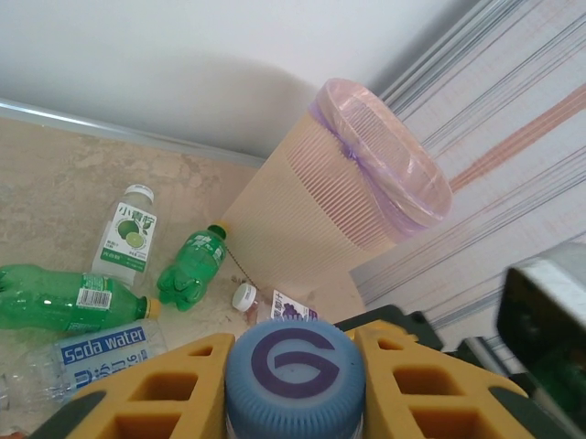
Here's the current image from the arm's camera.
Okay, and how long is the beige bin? 38.5 centimeters.
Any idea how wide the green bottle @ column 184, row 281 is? About 5.8 centimeters, judging by the image.
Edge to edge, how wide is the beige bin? About 21.1 centimeters.
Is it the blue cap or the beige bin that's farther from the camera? It's the beige bin.
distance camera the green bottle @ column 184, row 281 It's about 45.2 centimeters away.
